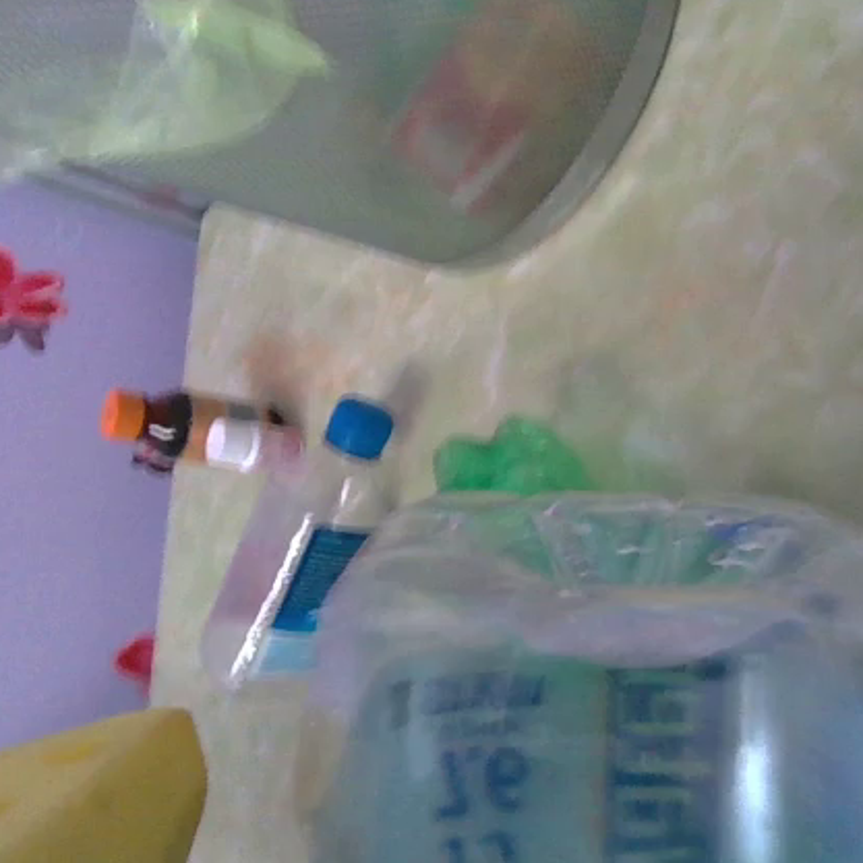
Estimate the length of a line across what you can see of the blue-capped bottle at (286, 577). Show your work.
Real size ≈ 15.7 cm
Edges: (232, 685), (374, 405)
Apparent size = √((374 − 232)² + (685 − 405)²) = 314 px
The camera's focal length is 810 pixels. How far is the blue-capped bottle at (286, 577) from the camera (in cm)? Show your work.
Distance = focal length × real size / apparent size = 810 × 15.7 / 314 = 40.5 cm
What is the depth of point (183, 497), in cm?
62.2
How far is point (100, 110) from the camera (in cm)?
24.3
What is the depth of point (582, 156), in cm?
33.4
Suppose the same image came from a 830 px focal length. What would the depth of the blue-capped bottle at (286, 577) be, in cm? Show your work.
Distance = focal length × real size / apparent size = 830 × 15.7 / 314 = 41.5 cm
